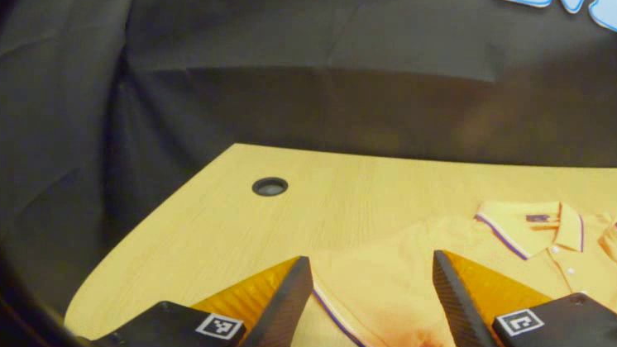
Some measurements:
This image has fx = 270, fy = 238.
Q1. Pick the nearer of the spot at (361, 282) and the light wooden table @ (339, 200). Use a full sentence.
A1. The spot at (361, 282) and the light wooden table @ (339, 200) differ in depth, and the closer of them is the spot at (361, 282).

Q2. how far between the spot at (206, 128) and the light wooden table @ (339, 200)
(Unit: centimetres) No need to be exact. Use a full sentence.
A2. distance from the spot at (206, 128) to the light wooden table @ (339, 200) is roughly 40cm

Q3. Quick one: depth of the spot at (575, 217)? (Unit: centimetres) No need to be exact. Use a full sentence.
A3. From the lens, the spot at (575, 217) is about 24cm away.

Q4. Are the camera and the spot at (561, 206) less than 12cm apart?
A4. No

